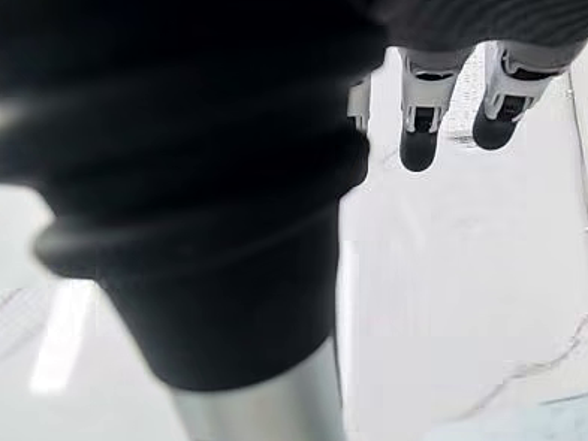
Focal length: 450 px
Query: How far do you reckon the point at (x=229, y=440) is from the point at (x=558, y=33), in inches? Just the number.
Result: 3.9
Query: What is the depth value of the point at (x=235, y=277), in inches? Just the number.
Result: 2.4
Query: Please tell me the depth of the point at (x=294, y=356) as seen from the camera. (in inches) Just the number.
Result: 2.8
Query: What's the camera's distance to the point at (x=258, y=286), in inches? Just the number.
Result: 2.5
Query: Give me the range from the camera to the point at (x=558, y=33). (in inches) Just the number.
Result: 3.5
